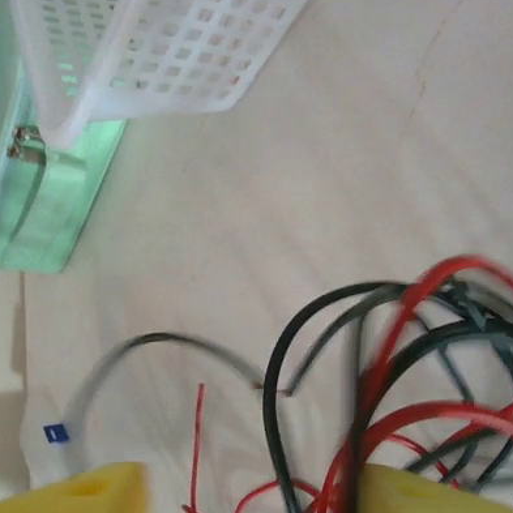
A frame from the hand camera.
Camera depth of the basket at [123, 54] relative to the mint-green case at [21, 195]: closer.
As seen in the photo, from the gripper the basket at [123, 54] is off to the left.
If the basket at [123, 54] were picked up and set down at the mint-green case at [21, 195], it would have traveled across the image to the left.
